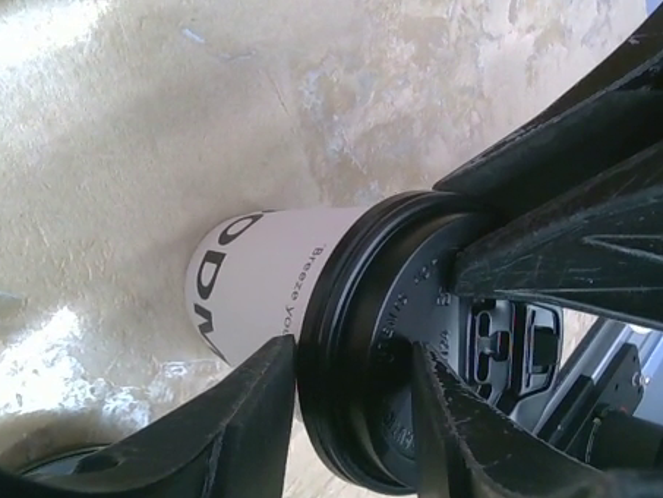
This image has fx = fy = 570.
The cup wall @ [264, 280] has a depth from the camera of 17.8 centimetres.
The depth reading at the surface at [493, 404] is 16.5 centimetres.
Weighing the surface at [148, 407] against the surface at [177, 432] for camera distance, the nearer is the surface at [177, 432].
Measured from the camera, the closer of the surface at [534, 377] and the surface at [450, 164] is the surface at [534, 377].
